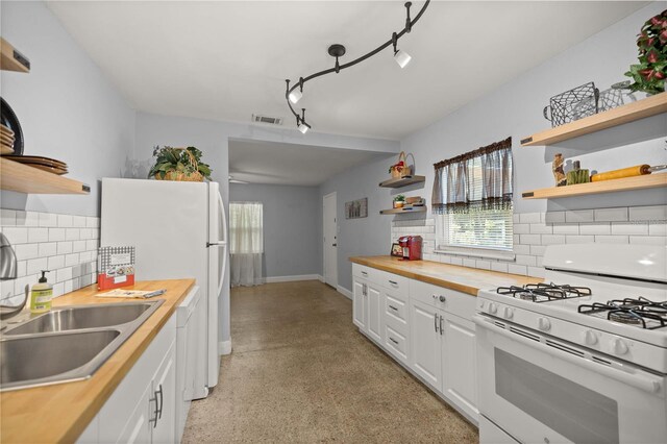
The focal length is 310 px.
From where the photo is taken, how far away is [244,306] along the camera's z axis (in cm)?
504

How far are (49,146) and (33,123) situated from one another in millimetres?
148

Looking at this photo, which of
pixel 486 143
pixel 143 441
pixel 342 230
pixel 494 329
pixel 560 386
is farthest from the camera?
pixel 342 230

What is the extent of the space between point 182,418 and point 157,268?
102cm

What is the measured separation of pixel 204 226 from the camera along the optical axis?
2375mm

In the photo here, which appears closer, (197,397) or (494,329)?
(494,329)

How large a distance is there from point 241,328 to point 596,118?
3.98 meters

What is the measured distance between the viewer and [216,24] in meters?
1.79

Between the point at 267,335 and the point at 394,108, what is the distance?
2928 millimetres

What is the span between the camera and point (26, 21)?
4.83ft

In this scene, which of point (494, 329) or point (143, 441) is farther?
point (494, 329)

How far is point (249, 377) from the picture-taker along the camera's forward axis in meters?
2.69

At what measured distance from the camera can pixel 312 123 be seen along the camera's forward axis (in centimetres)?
344

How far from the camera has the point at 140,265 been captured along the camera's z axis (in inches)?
88.5

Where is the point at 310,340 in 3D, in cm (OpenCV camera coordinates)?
(-27, 135, 354)

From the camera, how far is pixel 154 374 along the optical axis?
1217 millimetres

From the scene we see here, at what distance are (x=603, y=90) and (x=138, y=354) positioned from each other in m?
2.72

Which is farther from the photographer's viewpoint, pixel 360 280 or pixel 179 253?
pixel 360 280

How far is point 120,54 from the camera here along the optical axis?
2088mm

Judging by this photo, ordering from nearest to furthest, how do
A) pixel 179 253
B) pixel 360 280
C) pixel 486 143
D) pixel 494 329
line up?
1. pixel 494 329
2. pixel 179 253
3. pixel 486 143
4. pixel 360 280

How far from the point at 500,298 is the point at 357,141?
9.23 ft

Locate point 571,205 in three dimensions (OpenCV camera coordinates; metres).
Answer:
(1.55, -0.10, 2.01)

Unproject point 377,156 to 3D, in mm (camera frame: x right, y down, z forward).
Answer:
(660, -970, 4602)
